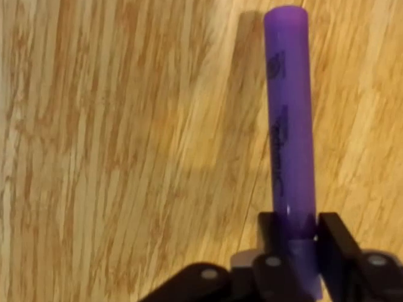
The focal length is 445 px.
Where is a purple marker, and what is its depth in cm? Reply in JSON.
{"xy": [291, 120], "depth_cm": 16.6}
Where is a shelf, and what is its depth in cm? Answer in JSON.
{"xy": [101, 186], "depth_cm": 22.4}
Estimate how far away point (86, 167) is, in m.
0.218
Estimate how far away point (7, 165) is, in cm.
20.9
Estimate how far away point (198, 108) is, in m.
0.221
